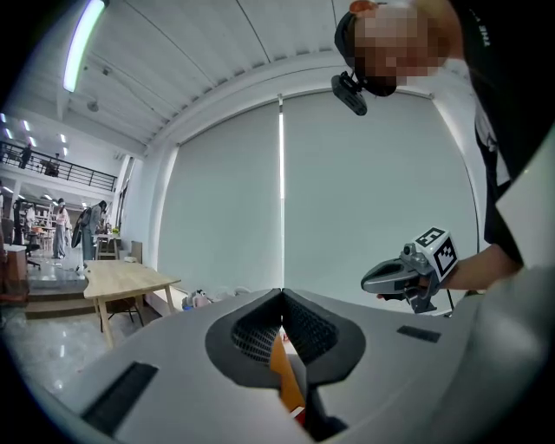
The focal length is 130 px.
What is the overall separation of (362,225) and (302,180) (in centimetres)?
52.7

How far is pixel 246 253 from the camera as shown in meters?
1.022

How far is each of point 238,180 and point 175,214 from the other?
1008 mm

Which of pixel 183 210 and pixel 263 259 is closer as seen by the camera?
pixel 263 259

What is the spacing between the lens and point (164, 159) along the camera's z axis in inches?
57.51

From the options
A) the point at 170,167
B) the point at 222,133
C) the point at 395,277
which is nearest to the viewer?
the point at 395,277

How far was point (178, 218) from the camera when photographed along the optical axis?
4.479ft

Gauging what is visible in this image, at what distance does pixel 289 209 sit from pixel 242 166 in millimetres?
620

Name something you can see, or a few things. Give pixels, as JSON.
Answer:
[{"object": "cushion", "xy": [283, 375]}]

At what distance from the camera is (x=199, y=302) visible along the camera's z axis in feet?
2.882

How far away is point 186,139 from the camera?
1.535 metres

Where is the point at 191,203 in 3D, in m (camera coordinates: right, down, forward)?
(-0.996, -0.215, 1.306)

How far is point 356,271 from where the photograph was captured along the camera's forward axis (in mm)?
758

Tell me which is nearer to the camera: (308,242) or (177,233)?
(308,242)

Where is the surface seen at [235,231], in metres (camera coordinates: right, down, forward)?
(-0.376, 0.081, 1.075)

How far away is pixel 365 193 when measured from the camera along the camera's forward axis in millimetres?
787

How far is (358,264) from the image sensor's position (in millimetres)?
760

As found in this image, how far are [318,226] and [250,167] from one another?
77.1 cm
